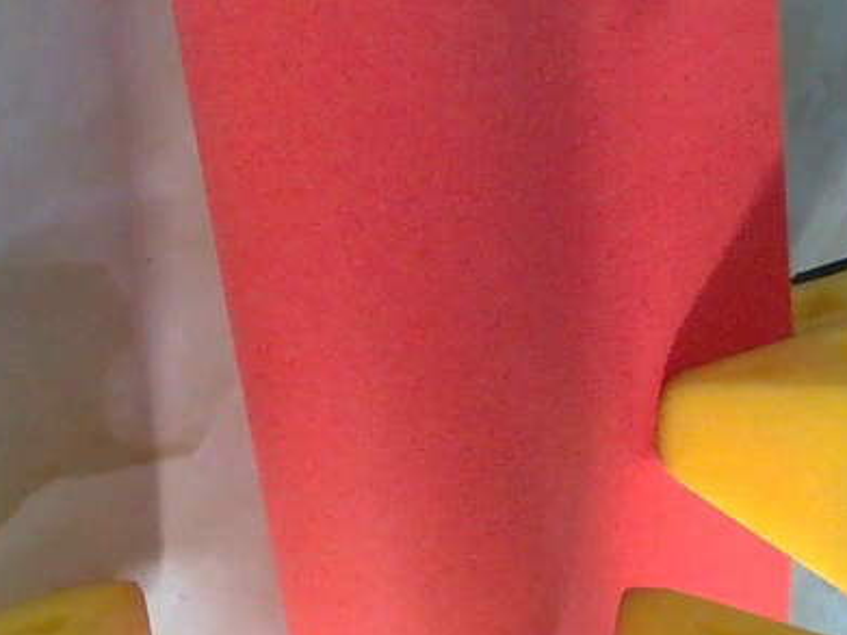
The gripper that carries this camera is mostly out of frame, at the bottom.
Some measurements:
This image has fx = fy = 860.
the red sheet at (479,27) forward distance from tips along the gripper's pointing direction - 3.2 centimeters
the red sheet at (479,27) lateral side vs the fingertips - Right
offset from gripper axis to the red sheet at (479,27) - Right 1.1 centimeters, up 5.9 centimeters
